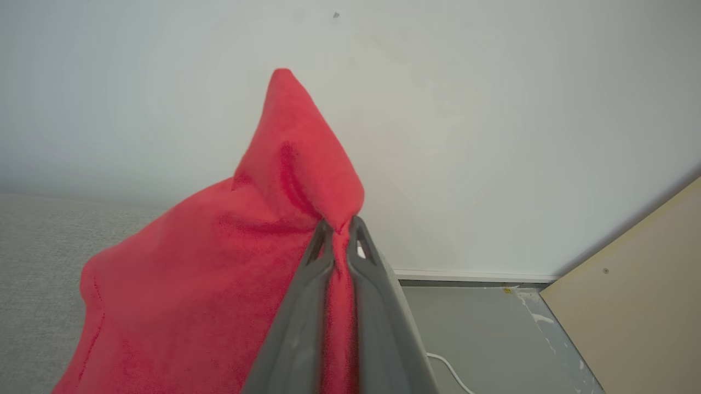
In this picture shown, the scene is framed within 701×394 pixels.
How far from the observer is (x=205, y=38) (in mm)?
279

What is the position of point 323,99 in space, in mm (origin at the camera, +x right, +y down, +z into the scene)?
(-36, -150, 341)

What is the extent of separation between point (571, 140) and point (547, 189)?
0.329ft

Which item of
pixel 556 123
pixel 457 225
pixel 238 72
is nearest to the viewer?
pixel 238 72

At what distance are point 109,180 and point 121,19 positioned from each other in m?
0.210

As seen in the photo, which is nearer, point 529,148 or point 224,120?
point 224,120

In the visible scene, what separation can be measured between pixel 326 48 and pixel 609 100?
0.446 metres

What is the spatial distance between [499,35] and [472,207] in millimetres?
281

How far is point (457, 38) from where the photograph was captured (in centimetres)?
31.7

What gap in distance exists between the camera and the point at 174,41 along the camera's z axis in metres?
0.276

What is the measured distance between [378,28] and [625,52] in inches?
14.37

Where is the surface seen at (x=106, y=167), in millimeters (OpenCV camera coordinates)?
(-330, -69, 352)

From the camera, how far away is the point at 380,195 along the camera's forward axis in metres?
0.455

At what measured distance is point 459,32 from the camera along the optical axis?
0.314 m

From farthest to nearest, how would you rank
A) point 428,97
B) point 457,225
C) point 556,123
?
point 457,225 > point 556,123 > point 428,97

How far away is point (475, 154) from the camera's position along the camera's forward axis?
43.0cm

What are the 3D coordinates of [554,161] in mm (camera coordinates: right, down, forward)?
(358, -100, 467)

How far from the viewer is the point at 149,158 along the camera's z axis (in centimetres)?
35.4

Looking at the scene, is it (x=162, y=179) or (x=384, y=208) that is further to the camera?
(x=384, y=208)

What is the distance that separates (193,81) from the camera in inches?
11.96

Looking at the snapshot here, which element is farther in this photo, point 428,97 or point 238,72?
point 428,97

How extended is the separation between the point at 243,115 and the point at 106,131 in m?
0.170

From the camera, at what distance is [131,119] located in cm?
31.8
